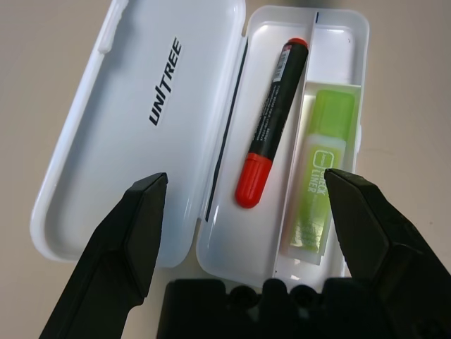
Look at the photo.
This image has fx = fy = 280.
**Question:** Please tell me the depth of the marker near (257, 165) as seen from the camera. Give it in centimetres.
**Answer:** 16.8 centimetres

